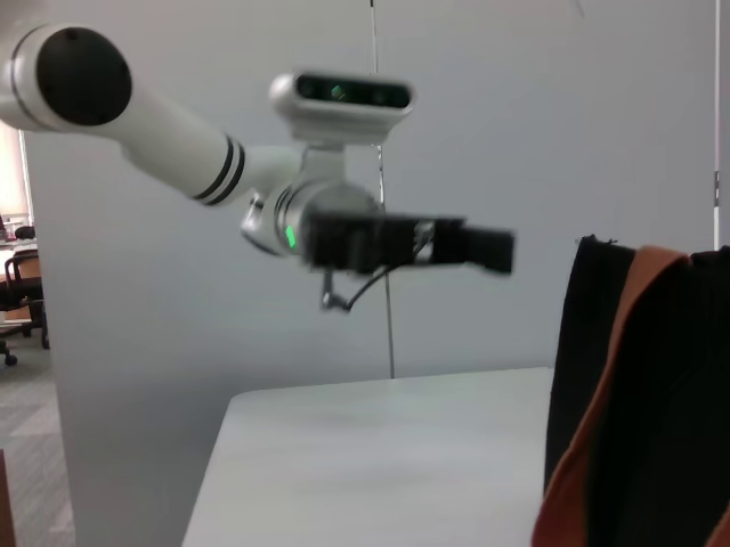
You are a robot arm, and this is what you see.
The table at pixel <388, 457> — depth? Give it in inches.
23.9
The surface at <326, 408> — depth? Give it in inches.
29.3
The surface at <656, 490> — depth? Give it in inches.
10.9
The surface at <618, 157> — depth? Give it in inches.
32.4
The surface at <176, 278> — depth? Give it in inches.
32.0
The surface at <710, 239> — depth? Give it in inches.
33.0
